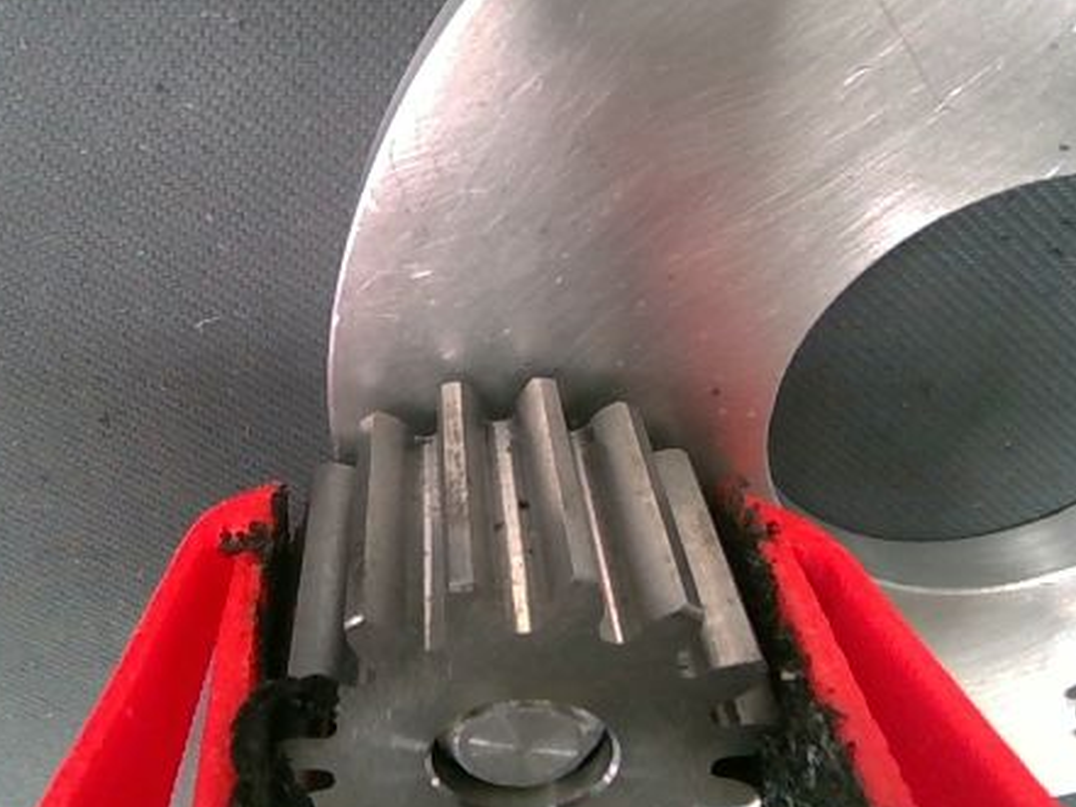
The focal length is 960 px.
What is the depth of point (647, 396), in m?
0.094
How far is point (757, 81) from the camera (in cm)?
7.9
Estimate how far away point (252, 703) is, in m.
0.069
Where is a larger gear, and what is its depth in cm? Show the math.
Position in the image: (523, 608)
Edge pixels: (296, 625), (747, 625)
Size in the image = 747 - 296 = 451 px
Real size ≈ 3.6 cm
Distance = focal length · real size / size in the image = 960 · 3.6 / 451 = 7.7 cm
